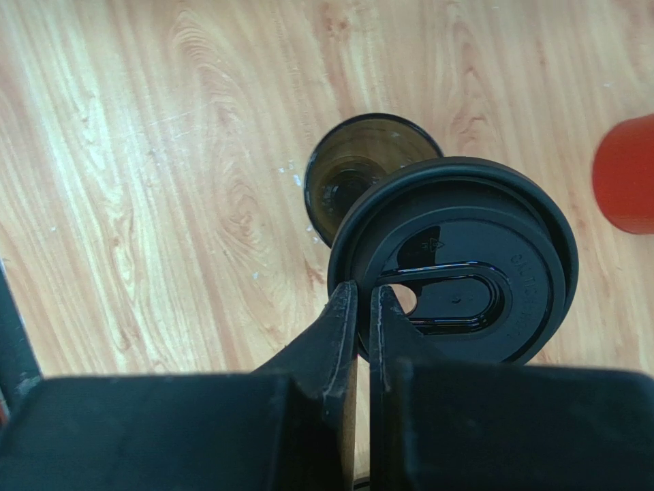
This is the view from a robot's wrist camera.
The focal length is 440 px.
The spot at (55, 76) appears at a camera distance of 31.7 cm.
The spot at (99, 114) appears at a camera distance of 32.2 cm.
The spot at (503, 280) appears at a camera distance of 13.9 cm.
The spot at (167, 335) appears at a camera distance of 33.4 cm.
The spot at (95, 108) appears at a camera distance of 32.1 cm.
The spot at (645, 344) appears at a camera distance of 38.6 cm.
